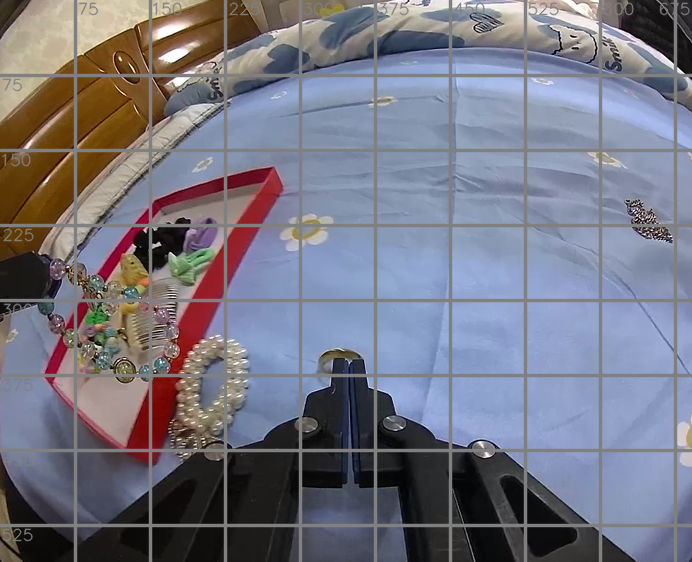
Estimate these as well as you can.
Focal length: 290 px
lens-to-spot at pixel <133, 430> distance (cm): 11.5
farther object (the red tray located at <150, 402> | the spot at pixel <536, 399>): red tray located at <150, 402>
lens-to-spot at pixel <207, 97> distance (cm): 75.8
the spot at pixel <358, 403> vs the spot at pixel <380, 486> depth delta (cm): 2.5
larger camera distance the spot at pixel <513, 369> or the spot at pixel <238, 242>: spot at pixel <238, 242>
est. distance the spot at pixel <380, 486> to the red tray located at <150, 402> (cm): 14.1
